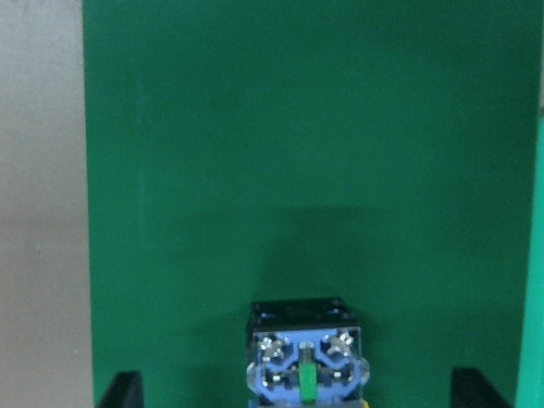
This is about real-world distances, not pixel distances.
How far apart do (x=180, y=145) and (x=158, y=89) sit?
1.9cm

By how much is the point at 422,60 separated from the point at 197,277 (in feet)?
0.333

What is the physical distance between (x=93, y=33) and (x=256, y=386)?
0.118 meters

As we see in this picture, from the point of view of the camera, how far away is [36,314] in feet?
0.786

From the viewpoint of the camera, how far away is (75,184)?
232 millimetres

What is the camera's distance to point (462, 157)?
0.165 m

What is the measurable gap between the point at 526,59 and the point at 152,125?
12.1 centimetres

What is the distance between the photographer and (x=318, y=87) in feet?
0.526

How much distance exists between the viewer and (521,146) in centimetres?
16.6

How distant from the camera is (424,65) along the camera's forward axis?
161 millimetres

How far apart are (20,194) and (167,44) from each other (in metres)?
0.122

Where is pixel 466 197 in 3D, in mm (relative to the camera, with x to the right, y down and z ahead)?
(64, -2, 167)

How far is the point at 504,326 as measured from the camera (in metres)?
0.175

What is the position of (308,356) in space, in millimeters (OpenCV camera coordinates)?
(10, 44, 146)

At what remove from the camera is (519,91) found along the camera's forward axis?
16.3cm

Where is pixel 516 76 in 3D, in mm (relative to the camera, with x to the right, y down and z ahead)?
(79, -41, 163)

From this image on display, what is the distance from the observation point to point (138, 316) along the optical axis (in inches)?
6.59
